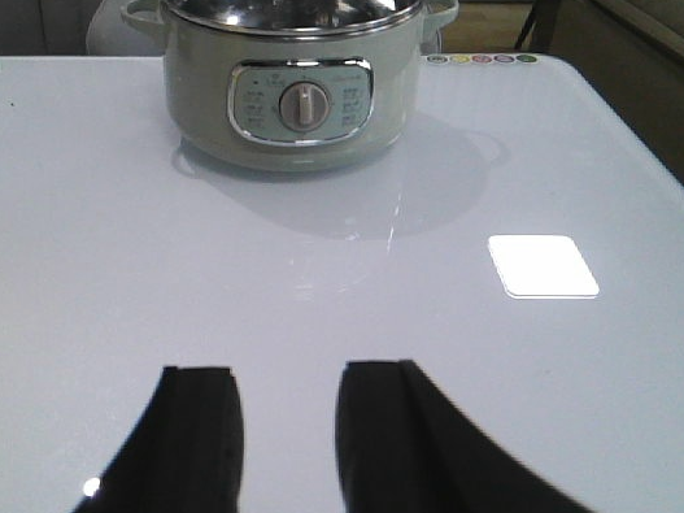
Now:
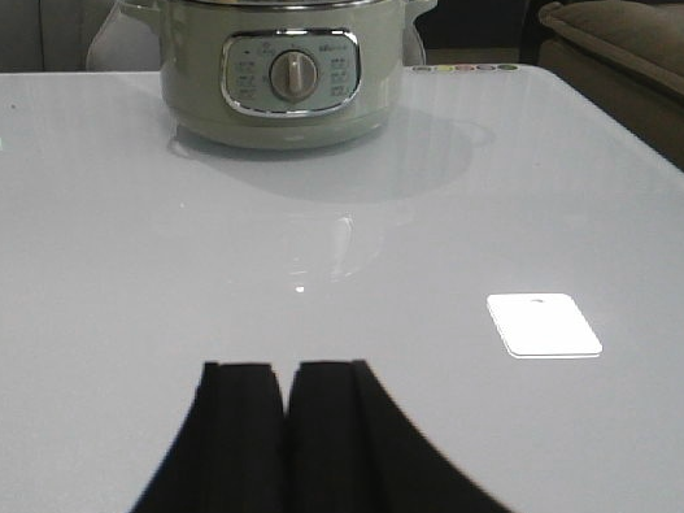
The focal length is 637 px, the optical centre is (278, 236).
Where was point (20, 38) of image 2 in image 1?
out of view
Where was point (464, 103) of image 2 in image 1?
[479, 107]
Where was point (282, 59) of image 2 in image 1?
[292, 90]
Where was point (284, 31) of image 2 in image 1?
[295, 62]
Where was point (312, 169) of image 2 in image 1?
[320, 195]
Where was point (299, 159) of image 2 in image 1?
[307, 181]
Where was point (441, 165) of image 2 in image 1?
[454, 192]
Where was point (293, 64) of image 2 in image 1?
[304, 96]
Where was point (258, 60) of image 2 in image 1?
[267, 90]
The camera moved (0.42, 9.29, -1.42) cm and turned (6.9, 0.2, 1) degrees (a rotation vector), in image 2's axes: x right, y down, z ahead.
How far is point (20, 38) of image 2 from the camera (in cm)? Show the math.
Match in image 1: out of view, so can't triangulate
Depth by eye ≈ 147.0 cm
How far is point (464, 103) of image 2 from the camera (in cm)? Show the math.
Match in image 1: (479, 107)
Lens distortion: small
Without the rotation = (479, 107) rotated by (-6.9, -0.2, -1) degrees = (472, 182)
Shift in y = 182 - 103 = 79 px
Pixels from centre = 182 - 236 = -54 px
Depth = (focal length · move down - pixels from centre · move ahead) / shift = (637 · 9.29 - (-54) · (-1.42)) / 79 = (5917.73 - 76.68) / 79 = 5841.05 / 79 = 73.9 cm
